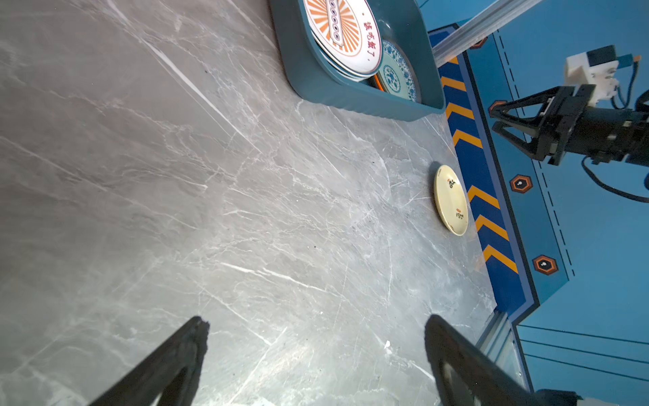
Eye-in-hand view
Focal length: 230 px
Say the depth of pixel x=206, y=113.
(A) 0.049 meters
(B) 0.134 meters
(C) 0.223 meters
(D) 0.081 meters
C

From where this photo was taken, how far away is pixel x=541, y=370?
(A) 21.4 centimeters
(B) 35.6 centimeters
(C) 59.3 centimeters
C

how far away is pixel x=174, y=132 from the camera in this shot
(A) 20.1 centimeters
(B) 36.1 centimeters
A

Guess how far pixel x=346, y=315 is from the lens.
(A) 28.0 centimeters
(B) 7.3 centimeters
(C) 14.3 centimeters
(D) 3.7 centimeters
A

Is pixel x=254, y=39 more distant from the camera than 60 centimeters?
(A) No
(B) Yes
A

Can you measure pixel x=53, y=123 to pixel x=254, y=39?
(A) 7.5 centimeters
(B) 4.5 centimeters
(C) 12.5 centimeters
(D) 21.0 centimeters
D

